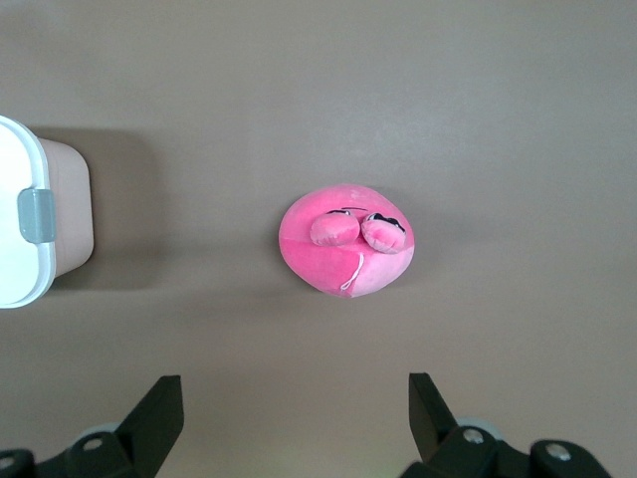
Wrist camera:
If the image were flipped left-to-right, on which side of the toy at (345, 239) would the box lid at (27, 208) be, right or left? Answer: right
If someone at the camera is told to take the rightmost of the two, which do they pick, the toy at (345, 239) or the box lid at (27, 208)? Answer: the toy
